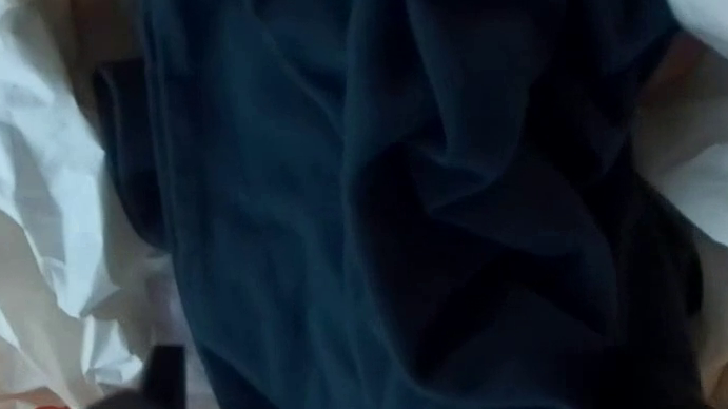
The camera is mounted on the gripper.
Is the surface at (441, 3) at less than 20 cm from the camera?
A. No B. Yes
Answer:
B
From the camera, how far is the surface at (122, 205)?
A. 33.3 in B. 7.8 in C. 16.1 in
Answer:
B
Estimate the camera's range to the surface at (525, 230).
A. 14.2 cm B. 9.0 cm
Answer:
A
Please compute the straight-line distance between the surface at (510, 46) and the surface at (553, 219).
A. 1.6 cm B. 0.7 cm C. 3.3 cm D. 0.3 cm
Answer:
C
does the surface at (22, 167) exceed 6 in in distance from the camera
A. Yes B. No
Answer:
A
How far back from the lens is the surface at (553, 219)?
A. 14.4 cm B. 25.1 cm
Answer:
A
